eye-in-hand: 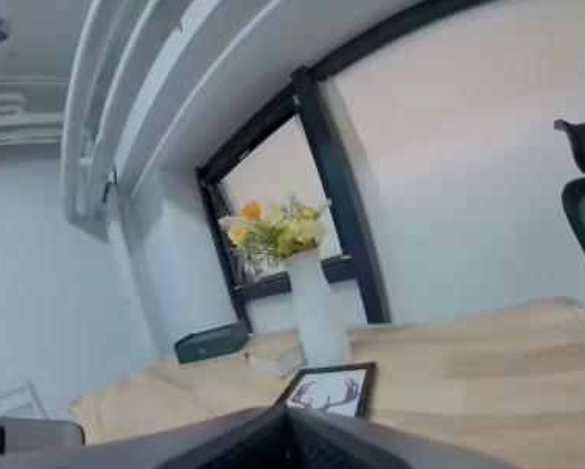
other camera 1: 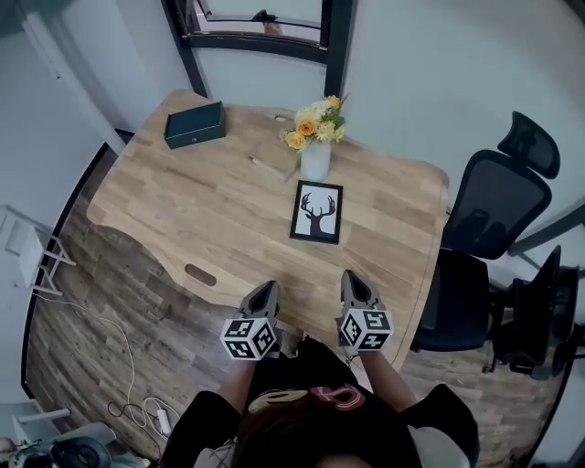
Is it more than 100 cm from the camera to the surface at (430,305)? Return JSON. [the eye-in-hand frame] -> {"value": false}
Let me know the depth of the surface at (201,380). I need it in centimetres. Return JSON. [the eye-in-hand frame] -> {"value_cm": 50.3}
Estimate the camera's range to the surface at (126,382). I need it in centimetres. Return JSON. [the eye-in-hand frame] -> {"value_cm": 62.5}
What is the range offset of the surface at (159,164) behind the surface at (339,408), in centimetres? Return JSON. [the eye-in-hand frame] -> {"value_cm": 112.2}
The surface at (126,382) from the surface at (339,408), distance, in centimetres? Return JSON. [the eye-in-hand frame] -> {"value_cm": 81.9}
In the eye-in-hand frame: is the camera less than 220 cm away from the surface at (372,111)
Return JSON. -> {"value": true}
